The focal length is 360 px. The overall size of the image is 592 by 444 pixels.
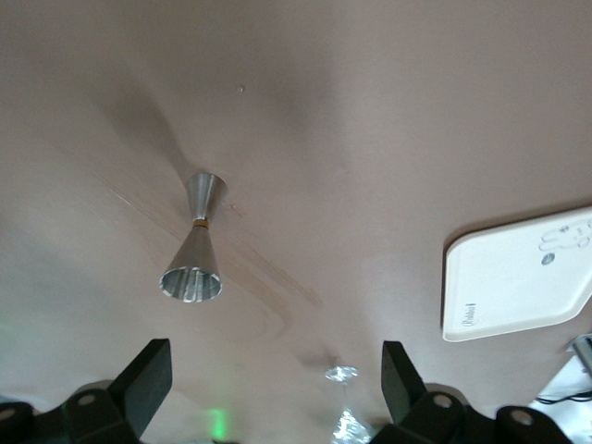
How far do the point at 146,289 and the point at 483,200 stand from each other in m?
0.43

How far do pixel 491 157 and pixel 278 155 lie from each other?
0.689 feet

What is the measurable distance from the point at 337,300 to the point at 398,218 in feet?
0.59

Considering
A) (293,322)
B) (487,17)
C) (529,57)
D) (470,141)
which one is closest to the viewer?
(487,17)

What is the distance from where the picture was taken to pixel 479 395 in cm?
95.3

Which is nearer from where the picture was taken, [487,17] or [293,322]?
[487,17]

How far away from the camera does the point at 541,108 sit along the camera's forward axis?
1.030 ft

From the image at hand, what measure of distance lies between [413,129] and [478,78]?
0.209ft

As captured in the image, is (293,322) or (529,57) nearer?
(529,57)

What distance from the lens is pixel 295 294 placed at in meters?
0.52

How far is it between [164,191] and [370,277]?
0.29 m

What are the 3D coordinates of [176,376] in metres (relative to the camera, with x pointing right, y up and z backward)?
(-0.246, -0.301, -0.715)

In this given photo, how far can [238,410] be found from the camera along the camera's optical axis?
0.91 metres

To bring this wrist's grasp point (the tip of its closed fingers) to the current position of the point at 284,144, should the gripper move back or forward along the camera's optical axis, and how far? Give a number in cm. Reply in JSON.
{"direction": "forward", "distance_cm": 16.3}

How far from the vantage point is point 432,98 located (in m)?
0.30

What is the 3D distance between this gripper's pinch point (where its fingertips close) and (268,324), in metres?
0.42

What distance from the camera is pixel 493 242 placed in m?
0.45

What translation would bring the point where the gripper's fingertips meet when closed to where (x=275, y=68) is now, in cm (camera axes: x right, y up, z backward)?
(-0.8, 18.3, -11.1)

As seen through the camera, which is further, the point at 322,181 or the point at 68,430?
the point at 322,181

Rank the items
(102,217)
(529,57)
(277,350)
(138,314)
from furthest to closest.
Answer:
(277,350), (138,314), (102,217), (529,57)

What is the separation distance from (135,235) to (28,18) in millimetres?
222

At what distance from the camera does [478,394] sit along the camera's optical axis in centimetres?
94.6

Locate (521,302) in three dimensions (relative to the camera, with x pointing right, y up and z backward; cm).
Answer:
(36.0, -12.5, -57.6)

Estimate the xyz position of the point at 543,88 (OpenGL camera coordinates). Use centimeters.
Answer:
(20.6, 11.6, -30.0)

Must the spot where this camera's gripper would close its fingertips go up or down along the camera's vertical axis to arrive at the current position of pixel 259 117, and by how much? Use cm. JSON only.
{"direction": "up", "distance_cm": 15.4}

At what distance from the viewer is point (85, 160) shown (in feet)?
1.07

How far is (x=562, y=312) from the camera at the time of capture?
1.989ft
